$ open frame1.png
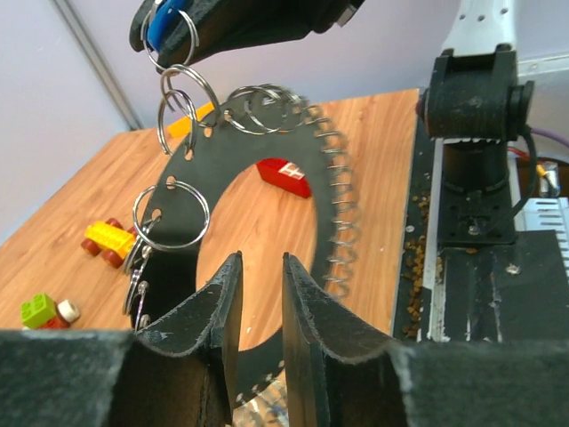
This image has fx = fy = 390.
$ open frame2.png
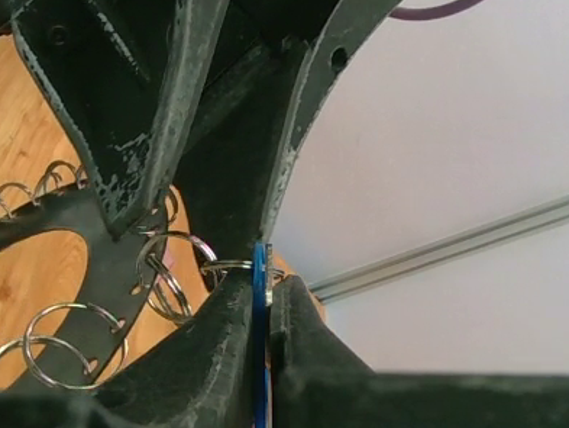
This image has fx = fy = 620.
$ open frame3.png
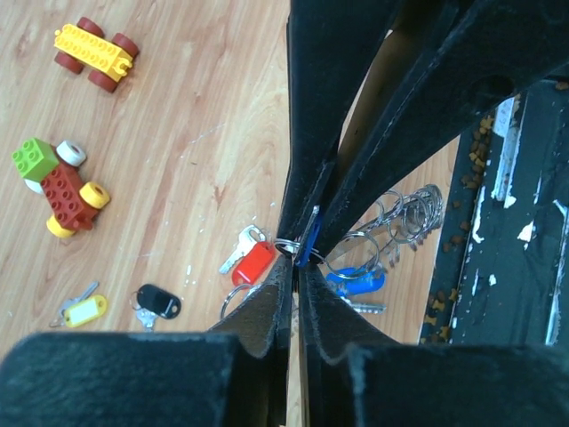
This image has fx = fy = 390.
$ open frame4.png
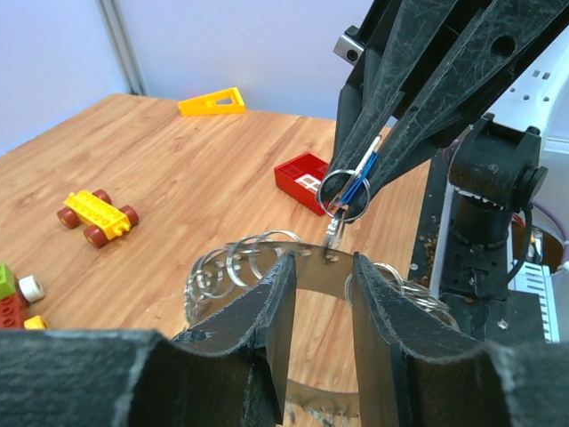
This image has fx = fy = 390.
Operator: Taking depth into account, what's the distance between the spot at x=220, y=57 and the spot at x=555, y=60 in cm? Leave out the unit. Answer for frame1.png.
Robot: 57.7
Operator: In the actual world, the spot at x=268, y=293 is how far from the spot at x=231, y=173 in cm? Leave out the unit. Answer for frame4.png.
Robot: 52.2
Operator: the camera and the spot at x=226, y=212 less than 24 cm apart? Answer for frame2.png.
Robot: yep
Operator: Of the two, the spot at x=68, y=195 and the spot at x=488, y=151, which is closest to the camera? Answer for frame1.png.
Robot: spot at x=488, y=151
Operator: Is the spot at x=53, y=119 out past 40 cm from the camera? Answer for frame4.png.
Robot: yep
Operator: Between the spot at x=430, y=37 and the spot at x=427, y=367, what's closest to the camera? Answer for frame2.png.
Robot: spot at x=430, y=37
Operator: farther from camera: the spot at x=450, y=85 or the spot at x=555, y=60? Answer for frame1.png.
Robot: spot at x=555, y=60
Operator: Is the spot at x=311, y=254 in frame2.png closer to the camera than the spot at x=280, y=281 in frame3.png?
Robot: nope
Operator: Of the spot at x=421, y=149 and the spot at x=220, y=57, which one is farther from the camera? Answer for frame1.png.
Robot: spot at x=220, y=57
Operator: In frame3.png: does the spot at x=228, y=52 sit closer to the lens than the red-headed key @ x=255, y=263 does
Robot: nope
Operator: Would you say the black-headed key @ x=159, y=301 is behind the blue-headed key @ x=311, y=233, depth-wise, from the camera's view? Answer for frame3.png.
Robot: yep
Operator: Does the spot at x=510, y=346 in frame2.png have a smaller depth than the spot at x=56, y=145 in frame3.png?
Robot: nope
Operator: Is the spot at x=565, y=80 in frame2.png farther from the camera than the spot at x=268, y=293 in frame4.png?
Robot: yep
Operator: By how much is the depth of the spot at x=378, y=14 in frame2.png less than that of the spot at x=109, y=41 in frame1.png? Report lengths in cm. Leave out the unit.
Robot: 63.7
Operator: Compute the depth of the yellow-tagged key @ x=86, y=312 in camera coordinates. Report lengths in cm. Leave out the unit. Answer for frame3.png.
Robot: 38.0
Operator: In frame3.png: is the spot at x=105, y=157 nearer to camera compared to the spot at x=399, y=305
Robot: nope
